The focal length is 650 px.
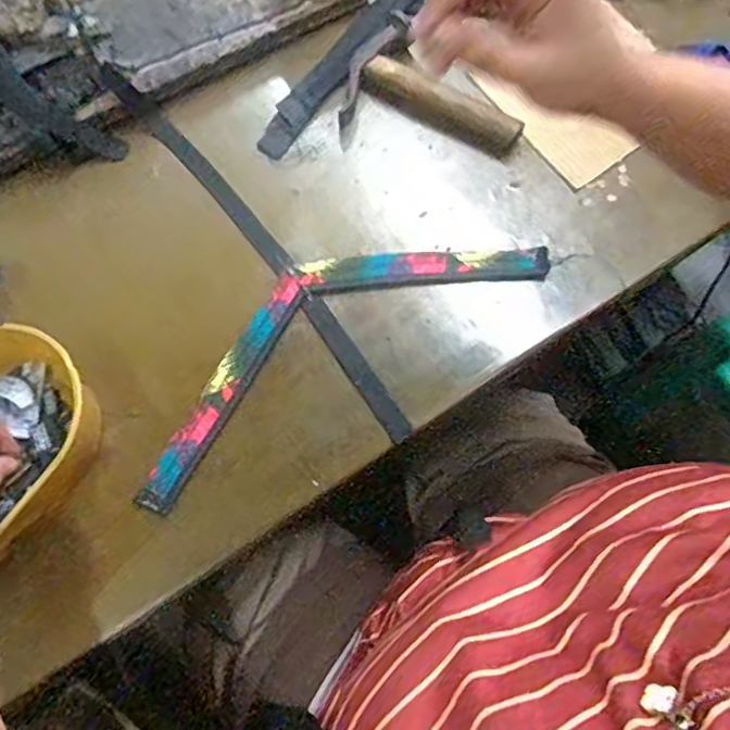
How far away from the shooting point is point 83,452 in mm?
470

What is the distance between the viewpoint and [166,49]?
0.582 metres

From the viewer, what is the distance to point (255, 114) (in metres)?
0.601

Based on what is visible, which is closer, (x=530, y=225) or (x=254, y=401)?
(x=254, y=401)

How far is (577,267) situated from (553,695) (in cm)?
38.2

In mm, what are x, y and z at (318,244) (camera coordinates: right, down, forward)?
(-39, -100, 544)

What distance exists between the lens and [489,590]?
308 mm

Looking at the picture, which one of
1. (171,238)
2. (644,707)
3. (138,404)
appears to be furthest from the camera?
(171,238)

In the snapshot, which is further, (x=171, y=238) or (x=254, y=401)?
(x=171, y=238)

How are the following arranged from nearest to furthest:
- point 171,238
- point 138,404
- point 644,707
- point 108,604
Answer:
point 644,707
point 108,604
point 138,404
point 171,238

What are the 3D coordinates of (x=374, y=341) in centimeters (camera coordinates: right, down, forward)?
(0.7, -1.9, 52.1)

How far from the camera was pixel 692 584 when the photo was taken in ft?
0.839

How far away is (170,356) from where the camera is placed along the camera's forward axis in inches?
20.52

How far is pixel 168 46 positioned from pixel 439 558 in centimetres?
49.7

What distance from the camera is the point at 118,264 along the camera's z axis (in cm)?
54.6

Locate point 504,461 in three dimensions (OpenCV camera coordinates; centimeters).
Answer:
(14.1, 9.7, 66.1)

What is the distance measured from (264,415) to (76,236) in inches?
8.95

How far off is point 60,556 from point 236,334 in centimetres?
20.4

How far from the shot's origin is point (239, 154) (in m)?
0.578

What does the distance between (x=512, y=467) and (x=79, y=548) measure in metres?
0.404

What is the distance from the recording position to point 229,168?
570 mm

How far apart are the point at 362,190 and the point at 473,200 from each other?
0.315 feet

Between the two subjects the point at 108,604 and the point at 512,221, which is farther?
the point at 512,221
